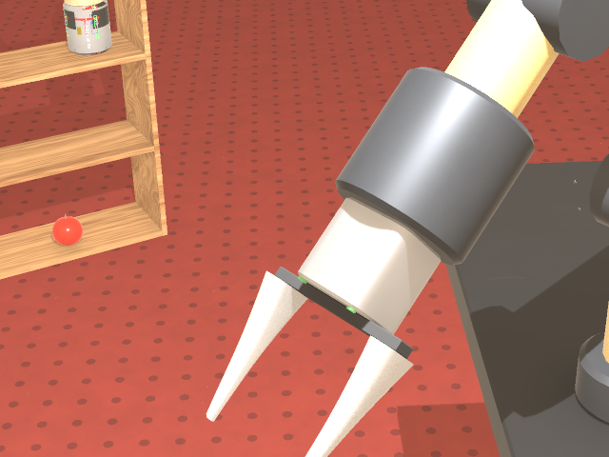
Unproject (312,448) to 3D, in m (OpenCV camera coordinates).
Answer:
(0.004, 0.101, 0.523)

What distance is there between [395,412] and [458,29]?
6.174ft

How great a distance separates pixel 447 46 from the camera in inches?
131.61

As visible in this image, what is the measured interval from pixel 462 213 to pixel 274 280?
101 mm

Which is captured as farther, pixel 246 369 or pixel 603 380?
pixel 603 380

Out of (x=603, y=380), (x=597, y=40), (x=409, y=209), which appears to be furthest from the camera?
(x=603, y=380)

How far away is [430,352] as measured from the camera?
78.29 inches

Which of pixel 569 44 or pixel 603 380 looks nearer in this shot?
pixel 569 44

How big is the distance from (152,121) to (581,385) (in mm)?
1608

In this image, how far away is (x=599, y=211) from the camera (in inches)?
27.65

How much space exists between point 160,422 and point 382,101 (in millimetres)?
1389

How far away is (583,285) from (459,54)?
1.289 feet

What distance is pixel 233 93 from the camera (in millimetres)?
3058

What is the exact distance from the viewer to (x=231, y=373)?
565 mm

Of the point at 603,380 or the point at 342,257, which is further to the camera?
the point at 603,380

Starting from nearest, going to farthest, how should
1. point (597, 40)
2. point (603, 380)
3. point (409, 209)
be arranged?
point (409, 209) → point (597, 40) → point (603, 380)

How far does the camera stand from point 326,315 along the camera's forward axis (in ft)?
6.89

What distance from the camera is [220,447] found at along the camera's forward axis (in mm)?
1778

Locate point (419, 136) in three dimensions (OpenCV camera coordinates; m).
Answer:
(0.053, -0.042, 0.525)

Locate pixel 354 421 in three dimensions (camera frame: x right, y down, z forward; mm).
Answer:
(23, 88, 522)

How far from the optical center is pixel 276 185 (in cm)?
257.3

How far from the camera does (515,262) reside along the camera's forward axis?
3.051 ft

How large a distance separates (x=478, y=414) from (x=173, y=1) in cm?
232.5
